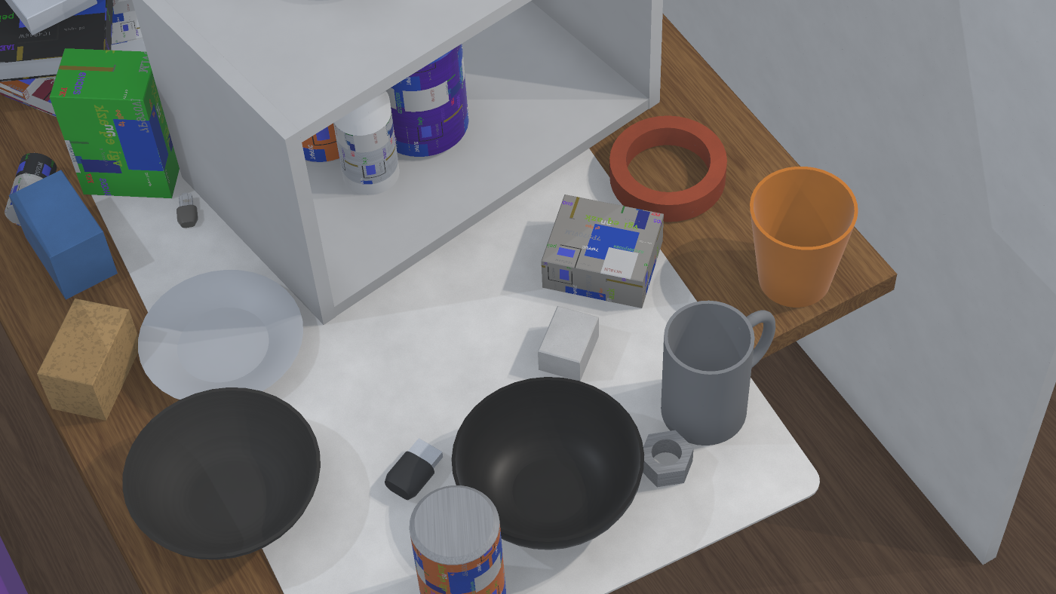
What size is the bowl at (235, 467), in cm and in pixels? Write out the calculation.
Physical size ≈ 15.6 cm
Edges: (130, 512), (314, 434)
Apparent size = √((314 - 130)² + (512 - 434)²) = 200 px
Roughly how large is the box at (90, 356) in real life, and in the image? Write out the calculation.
Physical size ≈ 9.7 cm
Edges: (65, 411), (114, 306)
Apparent size = √((114 - 65)² + (411 - 306)²) = 116 px
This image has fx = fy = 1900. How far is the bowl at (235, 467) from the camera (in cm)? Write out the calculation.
Depth = focal length × physical size / apparent size = 1900 × 15.6 / 200 = 148.2 cm
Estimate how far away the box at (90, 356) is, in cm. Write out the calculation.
Depth = focal length × physical size / apparent size = 1900 × 9.7 / 116 = 158.9 cm
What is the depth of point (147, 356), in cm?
160.8
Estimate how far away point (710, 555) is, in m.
2.338
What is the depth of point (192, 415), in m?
1.552
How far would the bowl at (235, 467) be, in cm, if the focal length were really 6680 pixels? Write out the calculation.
Depth = focal length × physical size / apparent size = 6680 × 15.6 / 200 = 521.0 cm
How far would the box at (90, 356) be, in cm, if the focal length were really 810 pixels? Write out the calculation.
Depth = focal length × physical size / apparent size = 810 × 9.7 / 116 = 67.7 cm
